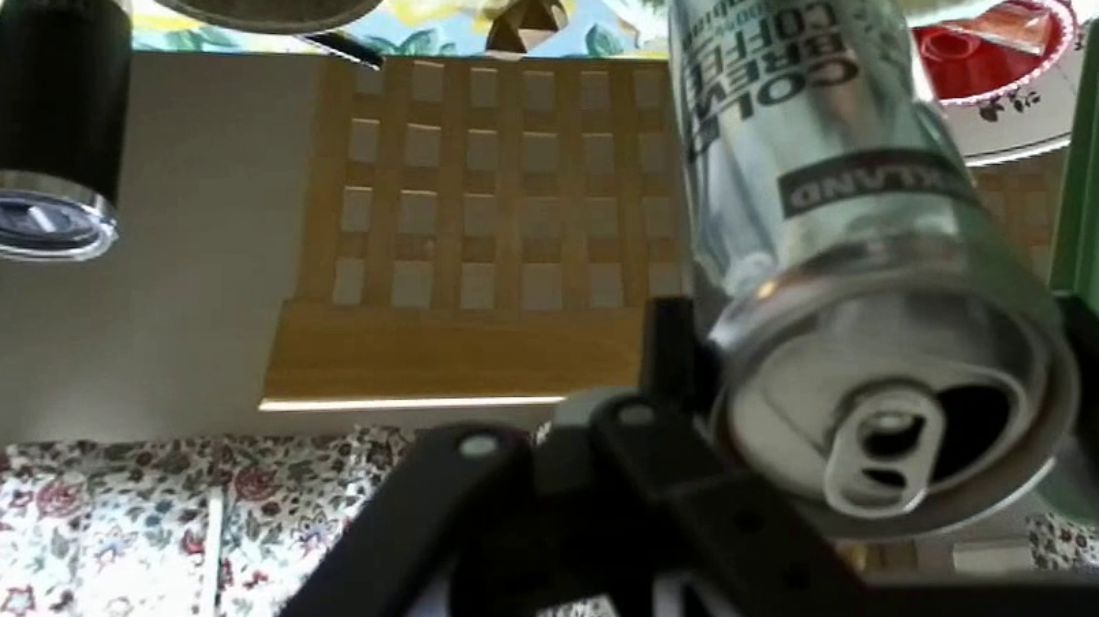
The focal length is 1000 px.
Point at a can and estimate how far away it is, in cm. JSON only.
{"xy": [877, 311], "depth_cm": 12.4}
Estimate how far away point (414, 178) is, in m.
0.957
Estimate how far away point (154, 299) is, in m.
1.399
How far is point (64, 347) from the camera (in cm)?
136.3
